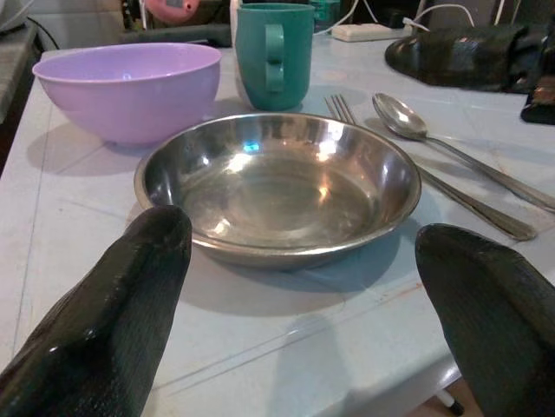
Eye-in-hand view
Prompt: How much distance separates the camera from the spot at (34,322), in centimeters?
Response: 15.0 centimeters

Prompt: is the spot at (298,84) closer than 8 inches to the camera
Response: no

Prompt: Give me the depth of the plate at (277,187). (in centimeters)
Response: 23.4 centimeters

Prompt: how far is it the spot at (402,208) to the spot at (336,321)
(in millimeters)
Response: 64 millimeters

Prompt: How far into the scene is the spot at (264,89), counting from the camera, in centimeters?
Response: 31.8 centimeters

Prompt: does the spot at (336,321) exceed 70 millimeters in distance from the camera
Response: yes

